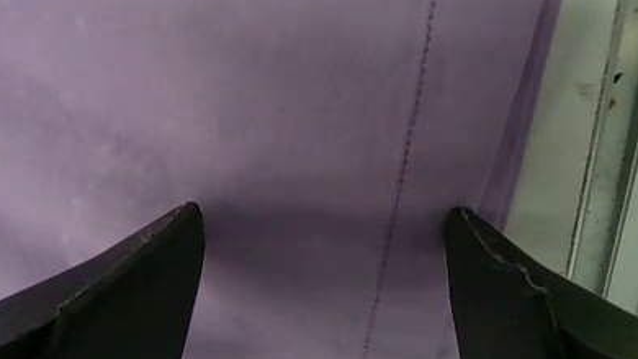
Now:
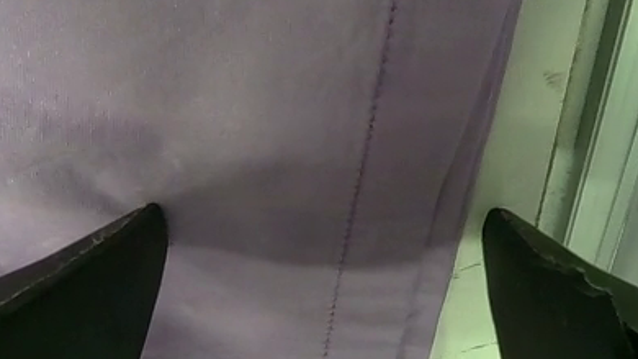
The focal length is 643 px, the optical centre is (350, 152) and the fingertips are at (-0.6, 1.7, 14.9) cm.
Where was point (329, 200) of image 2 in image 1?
[367, 225]
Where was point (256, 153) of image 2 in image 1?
[302, 177]
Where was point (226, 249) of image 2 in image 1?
[271, 268]
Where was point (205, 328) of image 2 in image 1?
[247, 343]
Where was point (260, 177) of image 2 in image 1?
[306, 199]
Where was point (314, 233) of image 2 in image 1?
[353, 258]
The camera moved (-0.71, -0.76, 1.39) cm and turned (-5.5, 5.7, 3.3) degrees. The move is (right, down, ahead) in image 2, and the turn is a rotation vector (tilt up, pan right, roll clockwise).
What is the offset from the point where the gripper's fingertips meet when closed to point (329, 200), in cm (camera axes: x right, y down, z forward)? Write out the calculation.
In image 1: (367, 225)
Lens distortion: small
Corrected for the turn = (367, 225) rotated by (5.5, -5.7, -3.3) degrees = (305, 164)
Shift in y = 164 - 200 = -36 px
Pixels from centre = 164 - 152 = 12 px
Depth = (focal length * move down - pixels from centre * move ahead) / shift = (643 * (-0.76) - 12 * 1.39) / (-36) = (-488.68 - 16.68) / (-36) = -505.36 / (-36) = 14.0 cm
Right of the camera = (x - centre x) * depth / focal length = (329 - 350) * 14.0 / 643 = -0.5 cm
Down from the camera = (y - centre y) * depth / focal length = (200 - 152) * 14.0 / 643 = 1.0 cm
Offset = (right, down, depth) - fingertips = (-0.5, 1.0, 14.0) - (-0.6, 1.7, 14.9) = (0.1, -0.7, -0.9) cm
If I closed now, would that point be between the fingertips? maybe
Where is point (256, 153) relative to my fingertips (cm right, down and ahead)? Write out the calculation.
In image 1: (302, 177)
Lens distortion: small
Corrected for the turn = (302, 177) rotated by (5.5, -5.7, -3.3) degrees = (237, 120)
Shift in y = 120 - 153 = -33 px
Pixels from centre = 120 - 152 = -32 px
Depth = (focal length * move down - pixels from centre * move ahead) / shift = (643 * (-0.76) - (-32) * 1.39) / (-33) = (-488.68 - (-44.48)) / (-33) = -444.2 / (-33) = 13.5 cm
Right of the camera = (x - centre x) * depth / focal length = (256 - 350) * 13.5 / 643 = -2.0 cm
Down from the camera = (y - centre y) * depth / focal length = (153 - 152) * 13.5 / 643 = 0.0 cm
Offset = (right, down, depth) - fingertips = (-2.0, 0.0, 13.5) - (-0.6, 1.7, 14.9) = (-1.4, -1.7, -1.4) cm
If I closed now, would that point be between the fingertips? no
